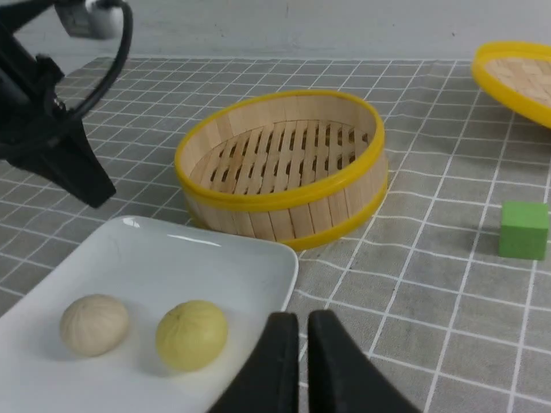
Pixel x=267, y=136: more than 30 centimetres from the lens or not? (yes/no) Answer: Yes.
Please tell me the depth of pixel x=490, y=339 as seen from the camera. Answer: 38.4 centimetres.
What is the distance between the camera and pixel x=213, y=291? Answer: 46.8 centimetres.
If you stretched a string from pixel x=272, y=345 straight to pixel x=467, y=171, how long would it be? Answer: 51.1 centimetres.
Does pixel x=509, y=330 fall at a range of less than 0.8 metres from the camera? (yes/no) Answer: Yes.
